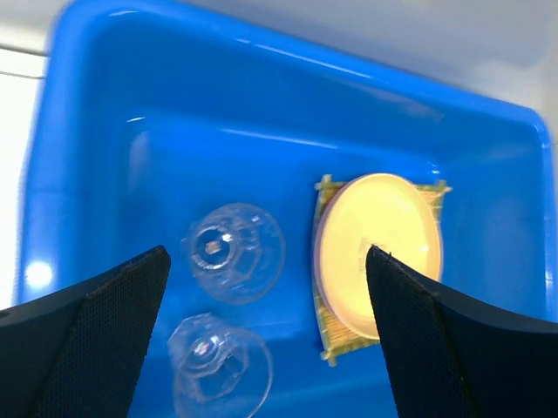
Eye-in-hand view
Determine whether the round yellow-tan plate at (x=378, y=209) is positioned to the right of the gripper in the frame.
Yes.
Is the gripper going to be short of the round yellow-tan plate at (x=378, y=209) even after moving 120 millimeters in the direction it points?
Yes.
